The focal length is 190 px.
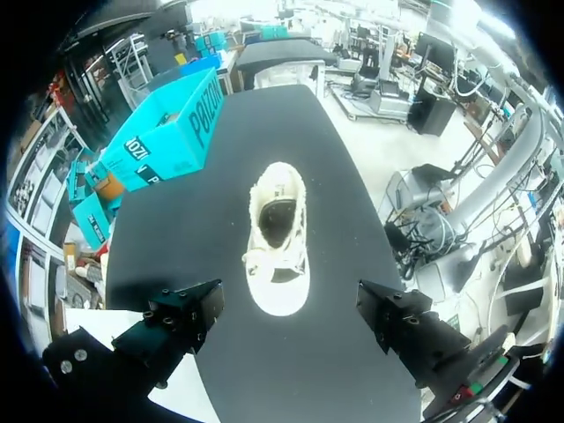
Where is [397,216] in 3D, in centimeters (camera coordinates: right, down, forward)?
(64.0, -2.0, 100.0)

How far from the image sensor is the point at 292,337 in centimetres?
25.0

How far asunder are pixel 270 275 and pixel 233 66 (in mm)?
1530

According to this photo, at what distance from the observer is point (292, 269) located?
241 mm

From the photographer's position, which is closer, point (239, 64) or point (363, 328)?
point (363, 328)

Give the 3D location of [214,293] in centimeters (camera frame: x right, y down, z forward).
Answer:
(-4.2, 4.1, 9.0)

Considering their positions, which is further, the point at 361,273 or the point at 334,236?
the point at 334,236

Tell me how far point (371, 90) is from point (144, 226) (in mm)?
2514

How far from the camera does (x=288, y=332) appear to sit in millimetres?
255

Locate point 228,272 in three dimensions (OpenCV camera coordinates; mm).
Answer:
(-110, 92, 302)

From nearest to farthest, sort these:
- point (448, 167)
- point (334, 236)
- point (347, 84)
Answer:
point (334, 236) → point (448, 167) → point (347, 84)

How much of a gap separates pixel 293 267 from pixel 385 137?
183.2 centimetres

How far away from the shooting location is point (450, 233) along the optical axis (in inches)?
28.28

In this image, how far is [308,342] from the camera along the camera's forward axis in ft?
0.808

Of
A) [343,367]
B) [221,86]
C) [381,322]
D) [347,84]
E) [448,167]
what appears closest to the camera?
[381,322]

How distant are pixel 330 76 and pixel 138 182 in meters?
3.027

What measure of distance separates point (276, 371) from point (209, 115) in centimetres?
62.7

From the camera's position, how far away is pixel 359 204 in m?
0.355

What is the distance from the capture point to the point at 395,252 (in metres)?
0.925

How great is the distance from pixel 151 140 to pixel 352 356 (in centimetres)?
56.5

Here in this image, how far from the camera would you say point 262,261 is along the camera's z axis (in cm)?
23.0

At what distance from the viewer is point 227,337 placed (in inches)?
9.80

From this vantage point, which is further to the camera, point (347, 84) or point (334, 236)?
point (347, 84)
